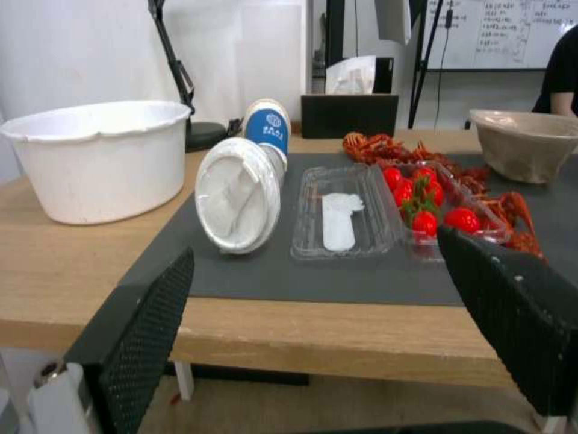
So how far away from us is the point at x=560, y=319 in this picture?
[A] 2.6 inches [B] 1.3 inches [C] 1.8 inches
A
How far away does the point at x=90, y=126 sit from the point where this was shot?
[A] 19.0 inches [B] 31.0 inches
A
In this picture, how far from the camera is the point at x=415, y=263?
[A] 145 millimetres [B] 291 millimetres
B
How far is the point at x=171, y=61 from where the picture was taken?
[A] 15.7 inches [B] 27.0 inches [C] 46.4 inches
B
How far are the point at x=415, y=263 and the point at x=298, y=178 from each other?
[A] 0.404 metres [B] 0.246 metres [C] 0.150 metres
B
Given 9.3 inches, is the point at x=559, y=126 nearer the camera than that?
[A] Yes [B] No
B
